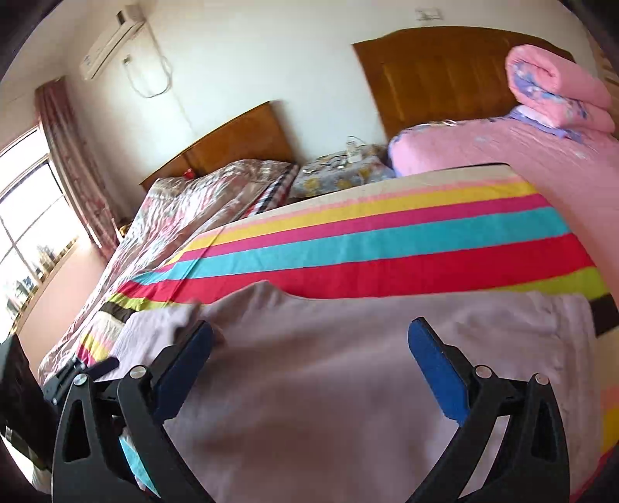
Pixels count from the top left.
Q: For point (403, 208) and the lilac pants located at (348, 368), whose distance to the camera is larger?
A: point (403, 208)
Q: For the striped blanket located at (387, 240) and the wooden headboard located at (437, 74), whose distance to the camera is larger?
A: wooden headboard
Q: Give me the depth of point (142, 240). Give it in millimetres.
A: 1449
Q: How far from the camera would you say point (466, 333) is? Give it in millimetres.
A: 157
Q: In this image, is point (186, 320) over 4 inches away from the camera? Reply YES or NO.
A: YES.
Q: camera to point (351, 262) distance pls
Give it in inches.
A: 12.2
